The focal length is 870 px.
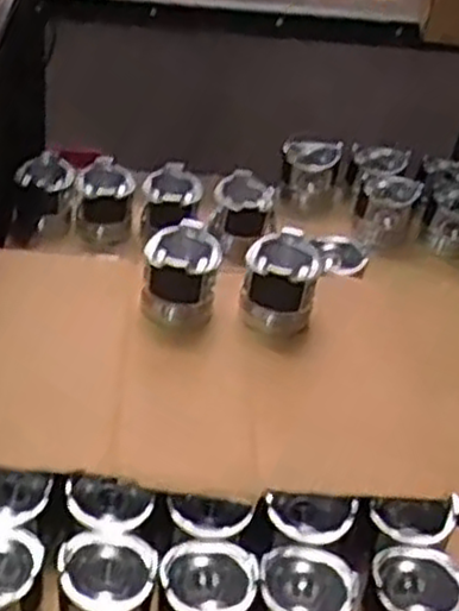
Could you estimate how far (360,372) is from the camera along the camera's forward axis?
1067mm

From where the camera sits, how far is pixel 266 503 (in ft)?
2.681

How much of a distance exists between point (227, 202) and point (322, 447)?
39.7 cm

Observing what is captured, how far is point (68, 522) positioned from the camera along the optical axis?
30.30 inches

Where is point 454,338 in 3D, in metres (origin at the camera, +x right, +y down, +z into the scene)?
(0.289, 0.044, 1.161)

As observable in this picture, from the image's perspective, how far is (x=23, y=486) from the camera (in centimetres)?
81.7

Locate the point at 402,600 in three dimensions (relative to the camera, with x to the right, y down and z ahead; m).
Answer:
(0.158, 0.271, 0.800)

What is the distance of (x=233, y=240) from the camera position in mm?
1248

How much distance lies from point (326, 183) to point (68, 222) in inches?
16.65

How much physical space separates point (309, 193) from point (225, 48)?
0.262 meters

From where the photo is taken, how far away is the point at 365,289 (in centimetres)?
114.1

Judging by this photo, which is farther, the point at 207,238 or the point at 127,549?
the point at 207,238

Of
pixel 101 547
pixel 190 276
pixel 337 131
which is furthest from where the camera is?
pixel 337 131

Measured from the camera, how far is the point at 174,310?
97.0 cm

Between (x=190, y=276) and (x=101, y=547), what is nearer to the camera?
(x=101, y=547)

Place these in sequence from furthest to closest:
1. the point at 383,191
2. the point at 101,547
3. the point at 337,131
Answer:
the point at 337,131
the point at 383,191
the point at 101,547

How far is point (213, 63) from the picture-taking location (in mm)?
1464

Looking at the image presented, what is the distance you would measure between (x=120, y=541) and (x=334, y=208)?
805 millimetres

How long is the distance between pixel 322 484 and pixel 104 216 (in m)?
0.491

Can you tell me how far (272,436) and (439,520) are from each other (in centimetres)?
25.3

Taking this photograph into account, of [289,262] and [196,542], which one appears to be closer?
[196,542]

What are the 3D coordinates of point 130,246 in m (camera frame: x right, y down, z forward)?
(-0.146, -0.086, 1.279)

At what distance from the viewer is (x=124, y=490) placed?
82.6cm
